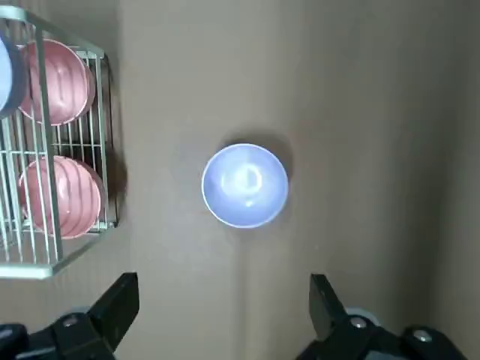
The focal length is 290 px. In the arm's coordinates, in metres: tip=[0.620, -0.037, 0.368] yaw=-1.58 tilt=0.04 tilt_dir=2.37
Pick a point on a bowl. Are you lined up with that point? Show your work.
Bowl: pixel (244, 184)
Going straight down, the gripper lands at: (245, 181)
Error right in the picture ≈ -0.002 m
Error up in the picture ≈ -0.006 m
Picture right, in the arm's axes = (cos(yaw), sin(yaw)) = (cos(-1.58), sin(-1.58)) = (-0.009, -1.000)
Picture up, in the arm's axes = (-sin(yaw), cos(yaw)) = (1.000, -0.009)
Move = error right × picture right + error up × picture up = -0.002 × (-0.009, -1.000) + (-0.006) × (1.000, -0.009) = (-0.006, 0.002) m
Target = tip + move = (0.620, -0.037) + (-0.006, 0.002) = (0.614, -0.035) m
Length of the move = √((-0.006)² + 0.002²) = 0.006 m
Lined up (within 0.02 m)? 0.006 < 0.02, so yes
